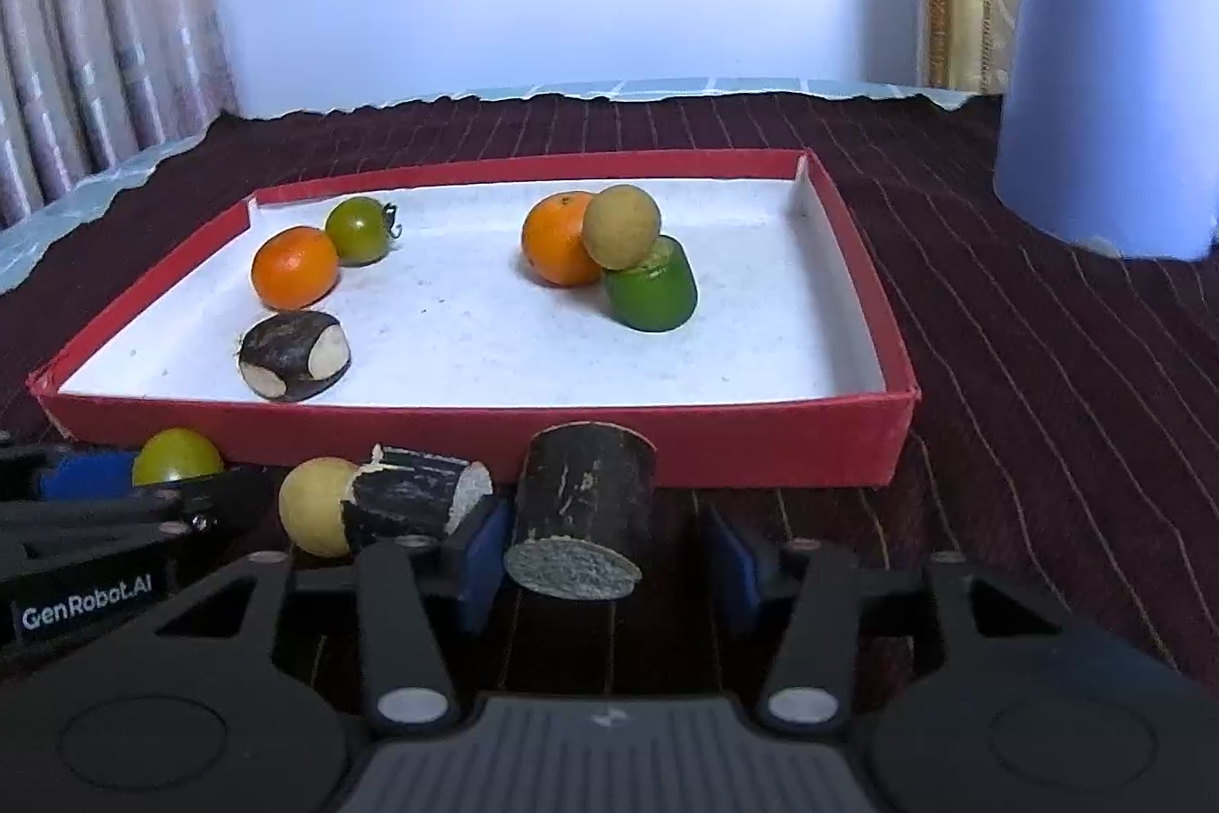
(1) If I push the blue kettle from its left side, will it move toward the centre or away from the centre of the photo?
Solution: away from the centre
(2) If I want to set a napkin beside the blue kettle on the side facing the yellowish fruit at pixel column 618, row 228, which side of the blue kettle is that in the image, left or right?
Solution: left
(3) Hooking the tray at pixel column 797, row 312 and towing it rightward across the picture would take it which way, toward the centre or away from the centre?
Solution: away from the centre
